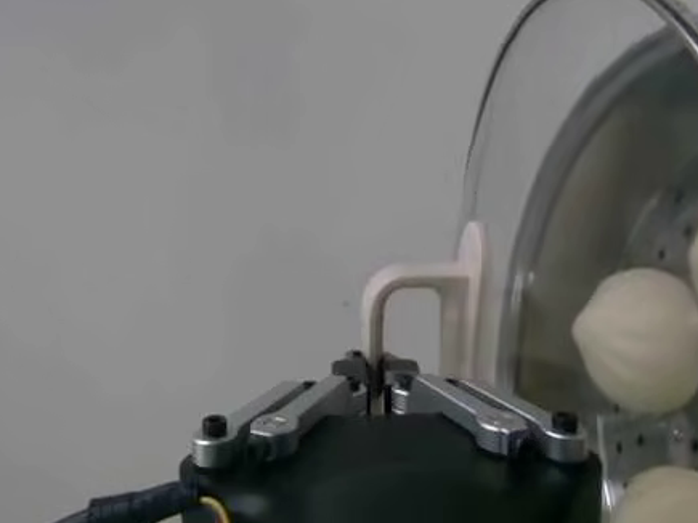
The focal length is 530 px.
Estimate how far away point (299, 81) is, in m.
0.511
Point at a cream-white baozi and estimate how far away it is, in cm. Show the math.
Location: (637, 329)
Edge pixels: (616, 273), (671, 410)
Size in the image = sqrt((671 - 616)^2 + (410 - 273)^2) = 148 px
Actual size: about 7.5 cm
Distance = focal length * actual size / size in the image = 530 * 7.5 / 148 = 26.9 cm
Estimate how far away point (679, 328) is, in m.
0.258
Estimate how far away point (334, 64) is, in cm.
50.7
